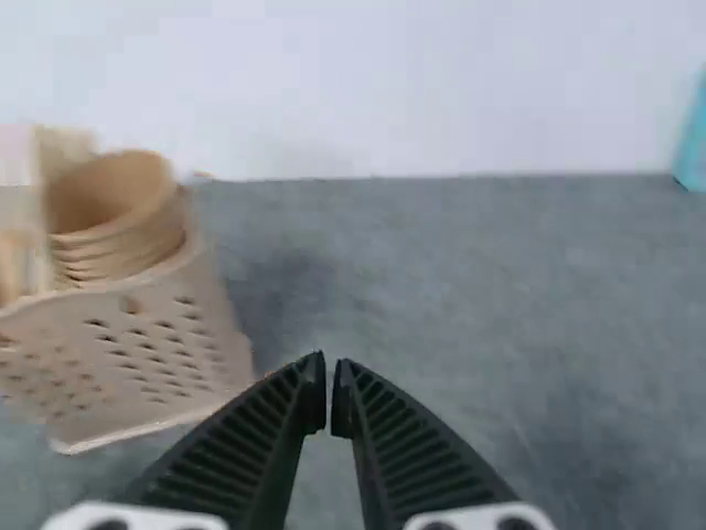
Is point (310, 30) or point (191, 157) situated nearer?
point (310, 30)

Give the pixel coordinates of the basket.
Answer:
(105, 332)

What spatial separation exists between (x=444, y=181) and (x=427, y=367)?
197 millimetres

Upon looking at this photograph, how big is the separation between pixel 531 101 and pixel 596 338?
0.808 feet

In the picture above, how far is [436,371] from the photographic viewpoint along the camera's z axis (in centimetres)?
36.0

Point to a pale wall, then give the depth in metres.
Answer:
(441, 77), 0.477 metres

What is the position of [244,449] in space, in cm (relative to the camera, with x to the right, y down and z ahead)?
(-1.9, 3.4, 9.1)

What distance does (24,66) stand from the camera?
0.485 metres

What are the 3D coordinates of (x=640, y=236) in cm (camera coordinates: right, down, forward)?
(23.9, -1.9, 41.1)

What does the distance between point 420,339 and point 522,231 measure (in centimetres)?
13.8

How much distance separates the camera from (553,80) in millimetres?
472

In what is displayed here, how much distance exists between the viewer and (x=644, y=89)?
47.0 cm

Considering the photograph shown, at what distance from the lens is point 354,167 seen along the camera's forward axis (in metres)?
0.561

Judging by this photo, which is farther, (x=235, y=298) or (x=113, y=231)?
(x=235, y=298)

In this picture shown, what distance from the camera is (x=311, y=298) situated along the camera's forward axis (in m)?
0.417

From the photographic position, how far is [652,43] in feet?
1.437

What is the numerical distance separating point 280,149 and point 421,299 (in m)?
0.251

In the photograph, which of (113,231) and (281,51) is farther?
(281,51)

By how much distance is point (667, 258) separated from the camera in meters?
0.395
